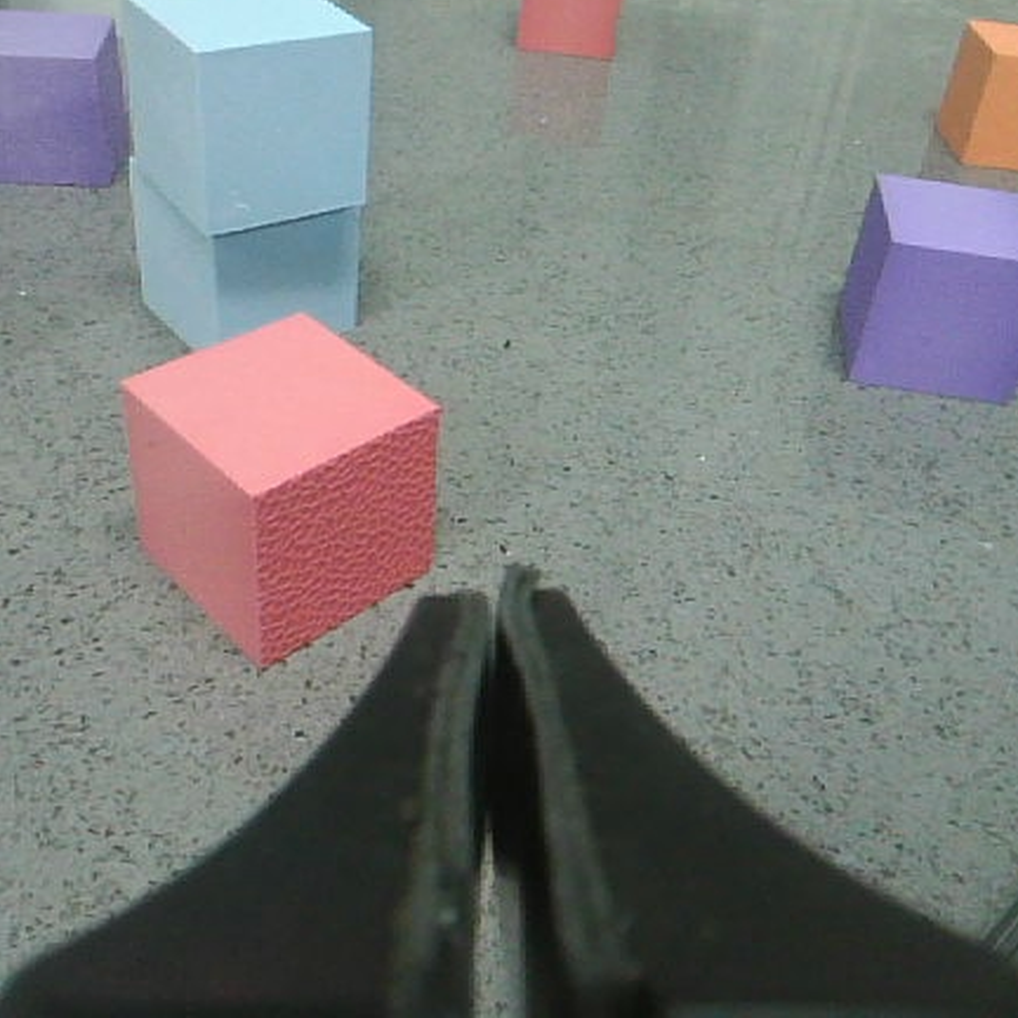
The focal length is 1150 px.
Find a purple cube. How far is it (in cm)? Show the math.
Location: (955, 269)
Endpoints: (935, 391), (967, 186)
Span in pixels = sqrt((967 - 935)^2 + (391 - 186)^2) = 207 px
True span: about 8.0 cm
Distance = focal length * true span / span in pixels = 1150 * 8.0 / 207 = 44.4 cm
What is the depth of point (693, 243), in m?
0.532
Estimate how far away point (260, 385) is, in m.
0.309
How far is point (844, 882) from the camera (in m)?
0.068
